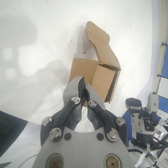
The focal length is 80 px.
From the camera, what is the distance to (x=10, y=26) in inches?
4.11

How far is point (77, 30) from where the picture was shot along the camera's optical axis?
0.161 m

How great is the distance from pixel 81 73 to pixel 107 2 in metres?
0.191

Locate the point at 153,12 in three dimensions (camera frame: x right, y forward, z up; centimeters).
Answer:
(155.2, 146.4, 159.8)

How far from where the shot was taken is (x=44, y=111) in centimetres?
18.7

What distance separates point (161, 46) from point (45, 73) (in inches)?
137.27

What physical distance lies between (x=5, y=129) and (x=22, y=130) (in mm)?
108

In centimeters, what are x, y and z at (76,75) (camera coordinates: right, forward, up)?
(-1.7, 16.9, 1.8)

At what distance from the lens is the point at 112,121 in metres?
0.071

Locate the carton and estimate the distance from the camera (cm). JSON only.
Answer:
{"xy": [97, 76], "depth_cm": 13.3}

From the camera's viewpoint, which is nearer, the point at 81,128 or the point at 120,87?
the point at 81,128

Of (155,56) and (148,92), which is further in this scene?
(148,92)

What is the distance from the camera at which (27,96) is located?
0.154 meters

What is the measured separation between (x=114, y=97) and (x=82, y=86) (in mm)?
286

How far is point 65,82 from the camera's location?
0.191m

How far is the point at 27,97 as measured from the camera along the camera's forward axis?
0.508 ft

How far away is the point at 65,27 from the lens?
147mm

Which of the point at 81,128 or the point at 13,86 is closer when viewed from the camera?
the point at 13,86
